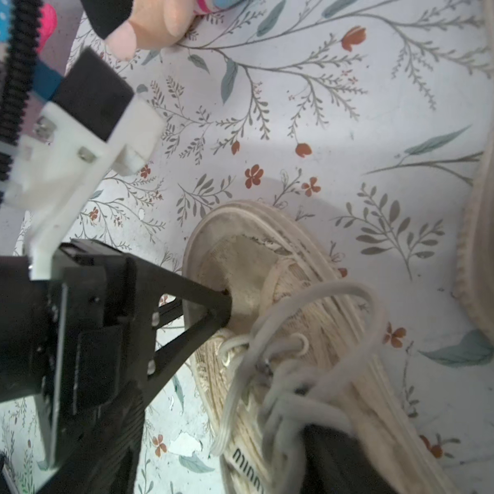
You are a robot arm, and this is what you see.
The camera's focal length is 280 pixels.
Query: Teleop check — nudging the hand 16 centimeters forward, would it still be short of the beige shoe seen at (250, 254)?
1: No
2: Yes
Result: 1
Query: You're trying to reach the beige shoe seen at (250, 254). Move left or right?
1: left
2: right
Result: 2
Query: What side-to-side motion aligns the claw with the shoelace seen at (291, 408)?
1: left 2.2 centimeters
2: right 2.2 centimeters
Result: 2
